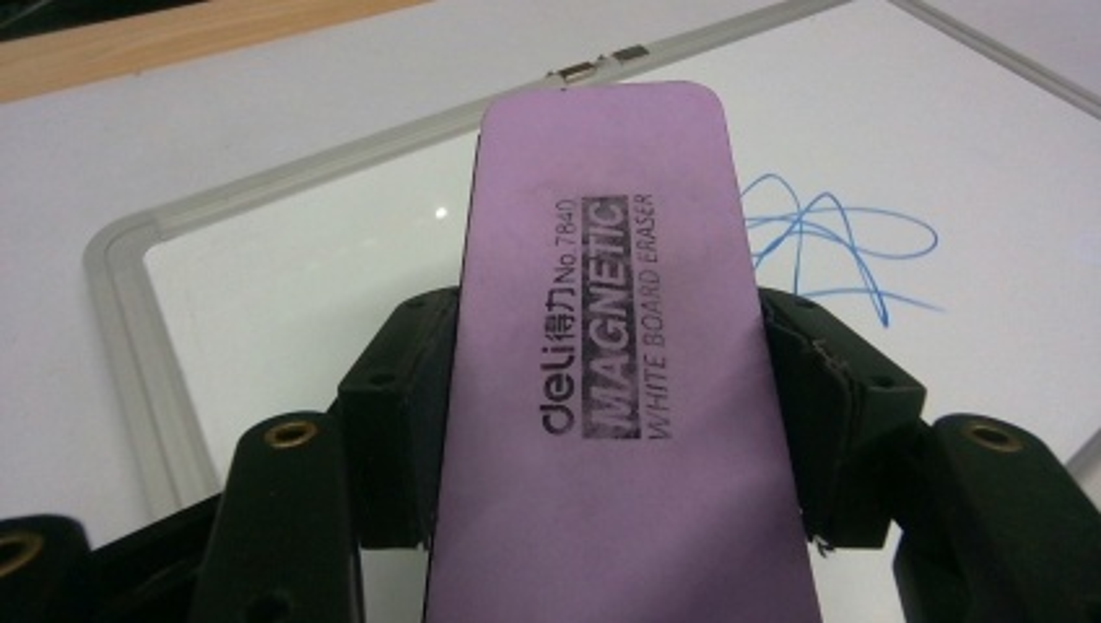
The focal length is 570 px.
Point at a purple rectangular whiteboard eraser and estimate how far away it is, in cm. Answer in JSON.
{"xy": [621, 507], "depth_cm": 7.5}
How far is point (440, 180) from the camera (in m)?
0.232
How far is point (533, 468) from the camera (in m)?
0.078
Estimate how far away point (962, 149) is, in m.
0.269
